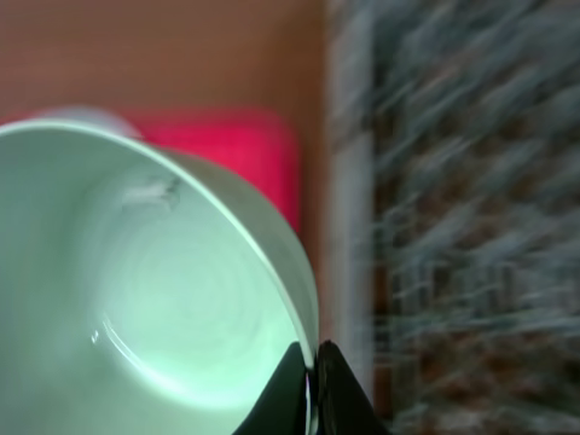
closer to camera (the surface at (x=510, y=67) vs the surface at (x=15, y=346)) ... The surface at (x=15, y=346)
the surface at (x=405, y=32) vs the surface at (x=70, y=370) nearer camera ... The surface at (x=70, y=370)
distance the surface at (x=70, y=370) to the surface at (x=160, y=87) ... 31.4 cm
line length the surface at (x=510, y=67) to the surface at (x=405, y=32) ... 10.1 cm
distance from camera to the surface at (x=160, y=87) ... 39.1 cm
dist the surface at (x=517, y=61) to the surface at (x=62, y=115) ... 43.3 cm
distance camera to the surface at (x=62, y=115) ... 39.1 cm
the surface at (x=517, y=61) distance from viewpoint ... 34.2 cm
